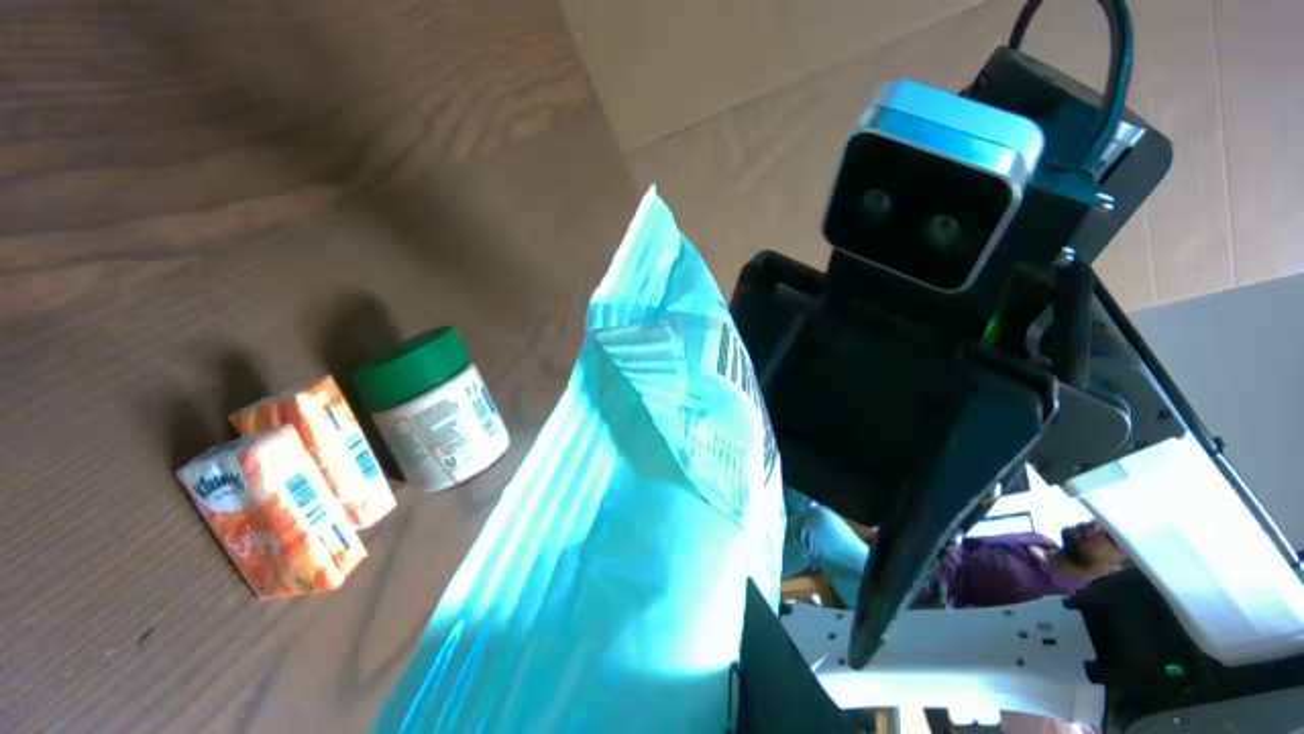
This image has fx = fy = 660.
<question>Which of the teal packet at (581, 582) or the jar at (422, 390) is the shorter distance from the camera?
Options: the jar | the teal packet</question>
<answer>the teal packet</answer>
<question>Quick one: is the jar at (422, 390) under 0.03 meters wide?
Options: Yes | No</question>
<answer>No</answer>
